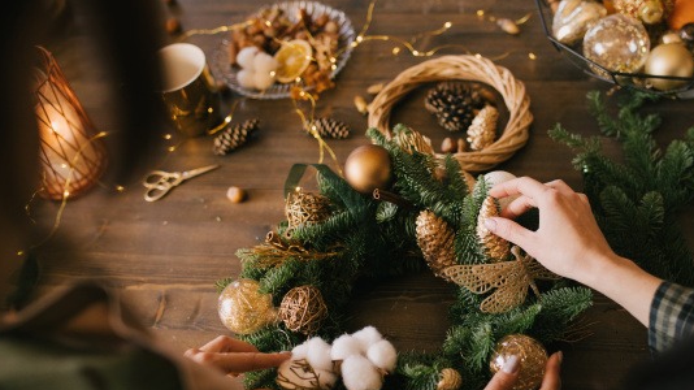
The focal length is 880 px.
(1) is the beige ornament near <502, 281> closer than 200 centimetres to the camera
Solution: yes
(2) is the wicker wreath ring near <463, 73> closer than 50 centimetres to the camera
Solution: no
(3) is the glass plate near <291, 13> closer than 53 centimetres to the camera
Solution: no
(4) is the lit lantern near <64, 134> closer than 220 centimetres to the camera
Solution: yes
